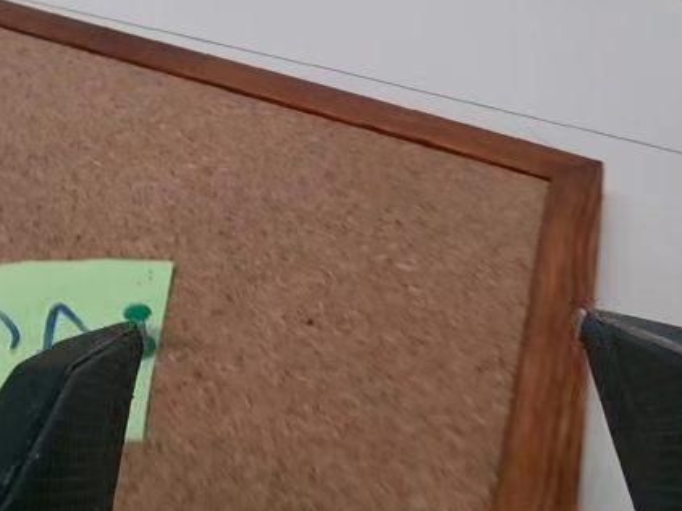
Seen from the camera, which is farther off, the point at (388, 437) or the point at (456, 15)? Answer in a sentence. -> The point at (456, 15) is the more distant one.
Which one is less deep in the scene, the point at (210, 474) or the point at (624, 196)? Answer in a sentence. -> That's the point at (210, 474).
Judging from the image, how far is the point at (456, 15) from the point at (624, 196), in centimetres? Tell me briefly. -> roughly 14.9 centimeters
What's the camera's distance to the point at (293, 439), in centimetres? Tell me briefly. -> Around 14.6 centimeters.
